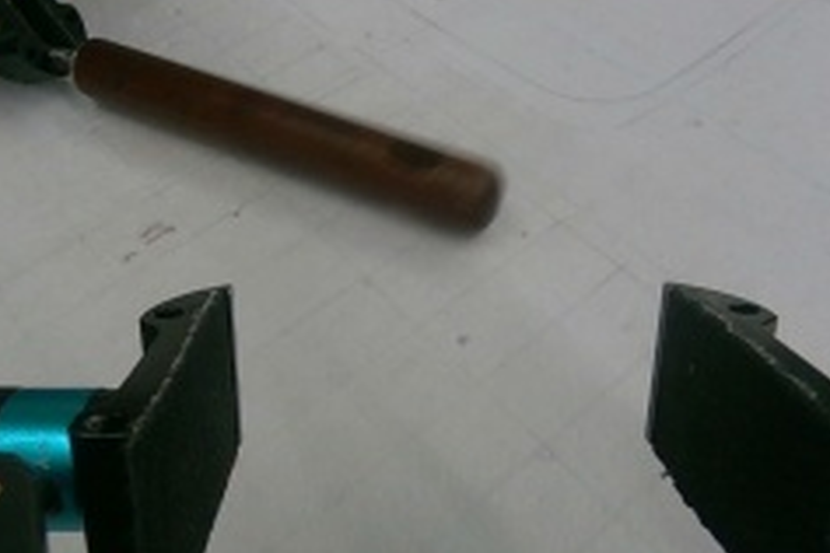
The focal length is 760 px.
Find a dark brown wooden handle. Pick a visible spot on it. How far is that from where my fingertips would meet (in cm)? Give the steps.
Where the fingertips would meet: pixel (426, 355), depth: about 11.2 cm
Dark brown wooden handle: pixel (344, 152), depth: about 18.7 cm
Forward = object depth - fingertip depth = 18.7 - 11.2 = 7.5 cm
Right of the fingertips: about -1.4 cm
Down from the fingertips: about -4.6 cm
Total distance = sqrt(forward^2 + right^2 + down^2) = sqrt(7.5^2 + (-1.4)^2 + (-4.6)^2) = 8.9 cm
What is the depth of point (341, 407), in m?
0.17
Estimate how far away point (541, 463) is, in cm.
15.6
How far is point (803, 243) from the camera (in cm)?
18.5
